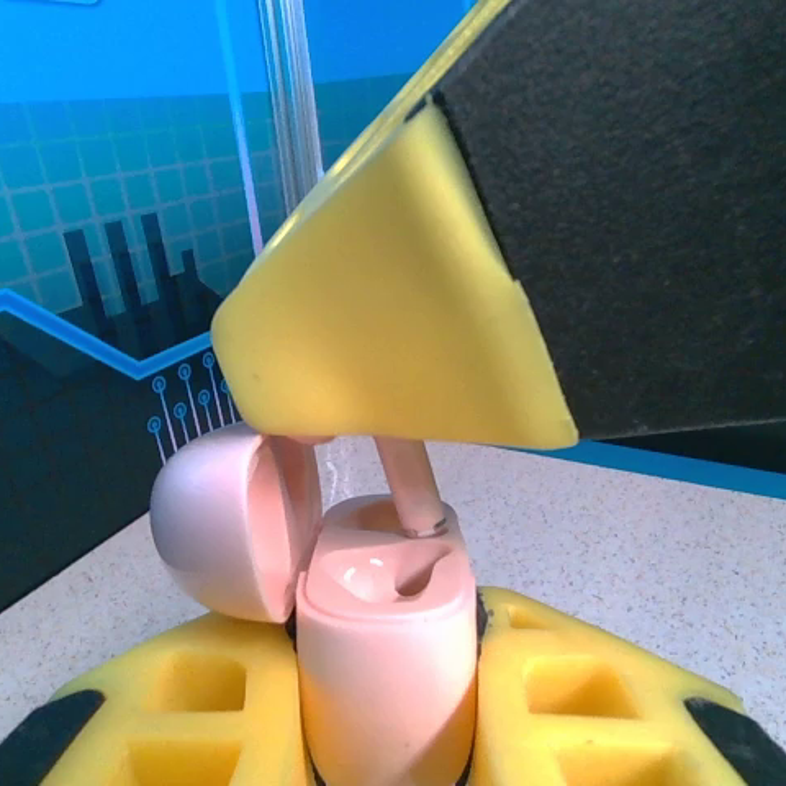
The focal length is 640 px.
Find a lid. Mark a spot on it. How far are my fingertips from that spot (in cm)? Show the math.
Where the fingertips would meet: at (391, 626), depth ≈ 9.3 cm
Lid: at (236, 500), depth ≈ 6.8 cm
Forward = object depth - fingertip depth = 6.8 - 9.3 = -2.5 cm
Right of the fingertips ≈ -1.7 cm
Down from the fingertips ≈ -2.3 cm
Distance = sqrt(forward^2 + right^2 + down^2) = sqrt((-2.5)^2 + (-1.7)^2 + (-2.3)^2) = 3.8 cm
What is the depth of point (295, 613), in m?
0.076
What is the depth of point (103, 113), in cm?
58.0
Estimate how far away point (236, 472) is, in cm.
7.0
